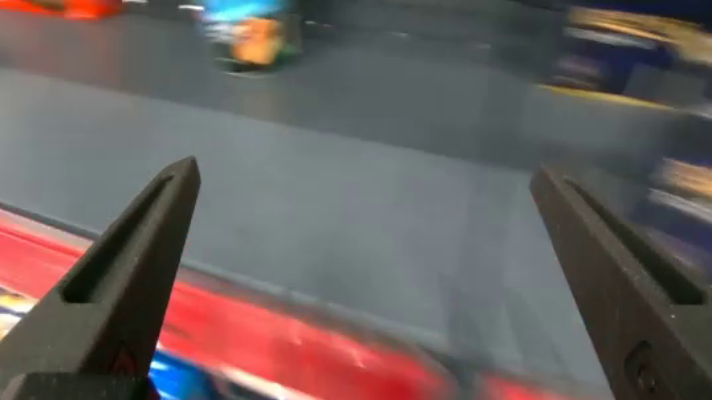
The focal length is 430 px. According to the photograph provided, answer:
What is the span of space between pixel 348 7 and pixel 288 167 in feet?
0.756

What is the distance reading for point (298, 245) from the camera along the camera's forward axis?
23.3 cm

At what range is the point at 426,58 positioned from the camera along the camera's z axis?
1.360 feet

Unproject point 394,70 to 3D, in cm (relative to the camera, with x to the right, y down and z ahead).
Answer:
(3.5, -11.7, 39.4)

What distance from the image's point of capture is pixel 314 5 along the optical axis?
43.7cm

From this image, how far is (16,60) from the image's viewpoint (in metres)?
0.399

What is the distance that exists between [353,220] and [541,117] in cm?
18.9

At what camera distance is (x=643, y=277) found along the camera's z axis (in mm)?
86

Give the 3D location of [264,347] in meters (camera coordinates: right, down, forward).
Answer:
(-0.046, 0.074, 0.219)

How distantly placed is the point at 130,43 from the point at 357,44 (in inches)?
9.07

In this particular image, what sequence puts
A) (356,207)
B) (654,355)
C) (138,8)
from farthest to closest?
(138,8)
(356,207)
(654,355)

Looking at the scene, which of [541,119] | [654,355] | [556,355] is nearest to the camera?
[654,355]

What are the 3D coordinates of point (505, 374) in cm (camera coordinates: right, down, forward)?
(6.5, 7.6, 19.5)

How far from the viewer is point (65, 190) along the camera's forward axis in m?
0.262

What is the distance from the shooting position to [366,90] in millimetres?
364

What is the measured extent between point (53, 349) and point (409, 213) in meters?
0.205

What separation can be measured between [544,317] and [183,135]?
0.833 feet

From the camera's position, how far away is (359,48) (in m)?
0.426

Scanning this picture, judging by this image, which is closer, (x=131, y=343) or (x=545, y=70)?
(x=131, y=343)

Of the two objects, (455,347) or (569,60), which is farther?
(569,60)

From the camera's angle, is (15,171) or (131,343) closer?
(131,343)

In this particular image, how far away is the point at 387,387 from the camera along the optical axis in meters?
0.205

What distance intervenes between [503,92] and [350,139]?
15.0 centimetres
